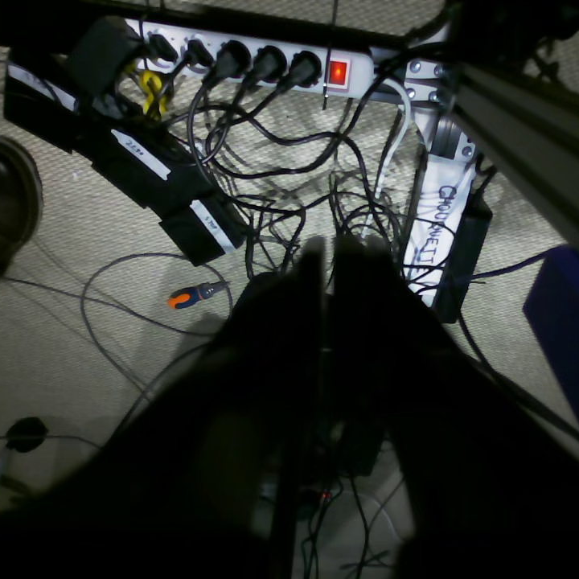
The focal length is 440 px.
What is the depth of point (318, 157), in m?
0.69
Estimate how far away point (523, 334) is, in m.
0.92
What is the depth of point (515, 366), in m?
0.96
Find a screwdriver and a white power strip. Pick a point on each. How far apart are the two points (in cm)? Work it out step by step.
Screwdriver: pixel (191, 295), depth: about 82.6 cm
White power strip: pixel (294, 50), depth: about 53.1 cm
Offset across the image: about 37.7 cm
Depth offset = 82.6 - 53.1 = 29.5 cm
Straight-line distance = sqrt(offset across the image^2 + depth offset^2) = sqrt(37.7^2 + 29.5^2) = 47.9 cm
